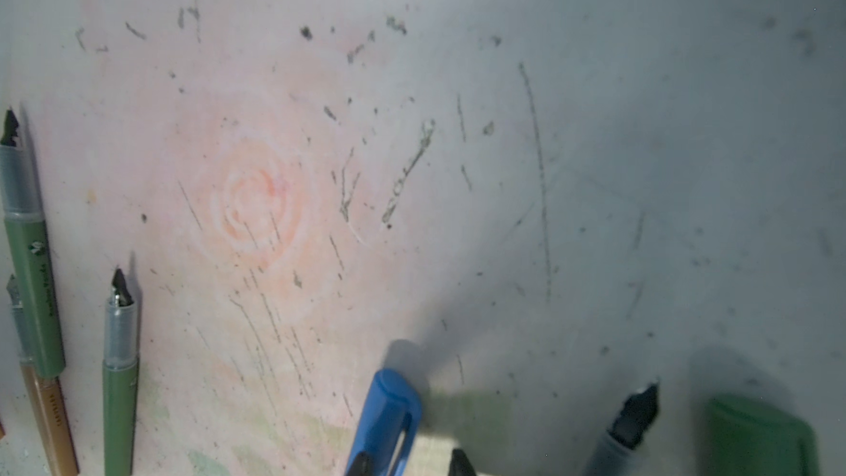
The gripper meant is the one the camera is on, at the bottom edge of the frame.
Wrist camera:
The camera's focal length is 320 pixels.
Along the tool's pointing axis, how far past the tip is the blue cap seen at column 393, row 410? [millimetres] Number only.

8

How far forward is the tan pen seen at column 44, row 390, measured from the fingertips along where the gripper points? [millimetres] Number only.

70

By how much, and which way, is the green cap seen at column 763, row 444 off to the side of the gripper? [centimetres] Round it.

right by 7

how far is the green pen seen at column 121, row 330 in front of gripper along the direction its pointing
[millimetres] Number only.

50

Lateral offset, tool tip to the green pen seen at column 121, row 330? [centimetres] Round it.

left by 12

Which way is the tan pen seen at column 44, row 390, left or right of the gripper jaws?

left

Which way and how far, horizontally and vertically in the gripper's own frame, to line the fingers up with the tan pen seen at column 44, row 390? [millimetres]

left by 198 / down by 42

